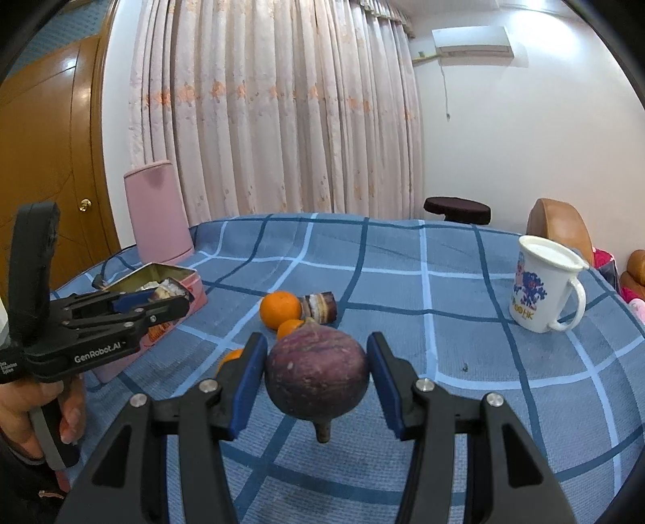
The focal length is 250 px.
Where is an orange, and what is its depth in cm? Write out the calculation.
Pixel: (281, 306)
Edges: (260, 317), (298, 299)
Size in pixels = √((298 − 260)² + (317 − 299)²) = 42 px
Real size ≈ 4.7 cm
Depth = focal length × real size ÷ size in pixels = 250 × 4.7 ÷ 42 = 28.0 cm
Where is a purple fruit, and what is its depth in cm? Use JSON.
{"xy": [317, 375], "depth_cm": 9.1}
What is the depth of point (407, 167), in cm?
206.1
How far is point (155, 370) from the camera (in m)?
0.210
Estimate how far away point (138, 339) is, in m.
0.126
